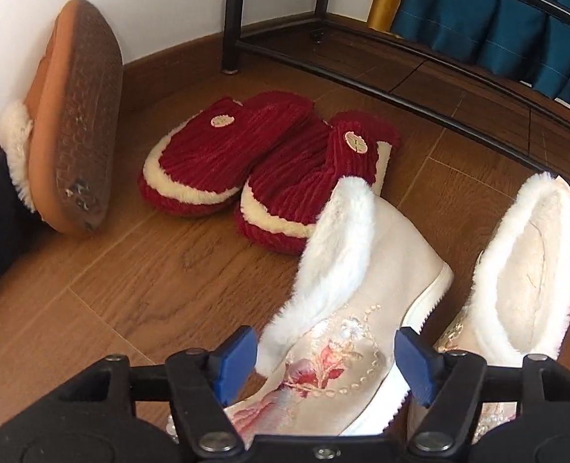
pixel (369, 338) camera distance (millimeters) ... 164
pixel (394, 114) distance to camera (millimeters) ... 547
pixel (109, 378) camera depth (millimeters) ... 77
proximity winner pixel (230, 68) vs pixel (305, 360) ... pixel (305, 360)
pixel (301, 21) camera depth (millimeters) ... 695
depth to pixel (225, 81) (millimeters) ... 578
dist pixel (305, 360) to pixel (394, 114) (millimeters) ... 494
